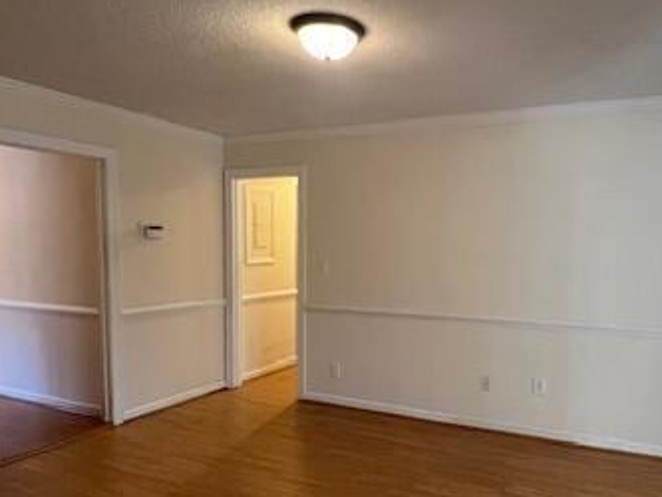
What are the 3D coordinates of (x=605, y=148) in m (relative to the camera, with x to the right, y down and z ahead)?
(1.93, -0.70, 3.46)

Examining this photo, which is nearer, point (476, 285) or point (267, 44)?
point (267, 44)

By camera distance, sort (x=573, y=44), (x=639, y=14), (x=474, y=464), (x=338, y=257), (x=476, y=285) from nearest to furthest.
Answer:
(x=639, y=14) < (x=573, y=44) < (x=474, y=464) < (x=476, y=285) < (x=338, y=257)

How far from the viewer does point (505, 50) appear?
269 centimetres

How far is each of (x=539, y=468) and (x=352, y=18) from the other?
2831 millimetres

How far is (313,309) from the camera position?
4876mm

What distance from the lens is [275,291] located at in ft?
19.8

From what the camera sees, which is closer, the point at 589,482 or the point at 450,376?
the point at 589,482

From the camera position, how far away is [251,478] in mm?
3268

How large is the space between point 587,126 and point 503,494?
8.28 ft

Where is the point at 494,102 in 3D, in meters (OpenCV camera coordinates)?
(1.18, -1.03, 3.67)

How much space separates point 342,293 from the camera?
471 centimetres

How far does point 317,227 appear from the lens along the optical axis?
4830 millimetres

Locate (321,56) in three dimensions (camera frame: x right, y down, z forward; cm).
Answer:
(-2, -89, 259)

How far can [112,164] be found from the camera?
4.42 m

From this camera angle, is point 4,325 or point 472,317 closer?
point 472,317

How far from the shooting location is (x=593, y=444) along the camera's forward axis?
11.3 feet

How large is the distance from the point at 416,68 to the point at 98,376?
3.53 metres

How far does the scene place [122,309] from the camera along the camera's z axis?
177 inches

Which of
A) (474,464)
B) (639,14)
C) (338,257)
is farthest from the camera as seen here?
(338,257)

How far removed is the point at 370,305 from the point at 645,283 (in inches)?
86.5

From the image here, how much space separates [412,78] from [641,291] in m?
2.09

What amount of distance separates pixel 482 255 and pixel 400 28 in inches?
78.4
